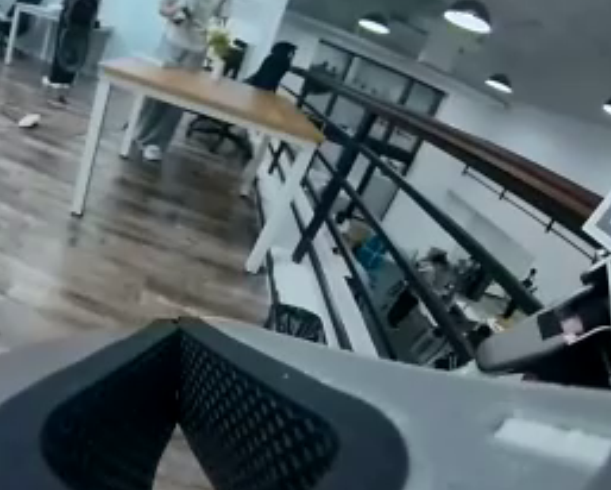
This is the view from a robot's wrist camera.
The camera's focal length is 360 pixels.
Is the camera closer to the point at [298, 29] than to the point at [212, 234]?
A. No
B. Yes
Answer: A
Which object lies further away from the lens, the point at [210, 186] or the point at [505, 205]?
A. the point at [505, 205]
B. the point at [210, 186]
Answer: A
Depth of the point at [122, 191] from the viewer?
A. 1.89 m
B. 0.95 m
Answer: A
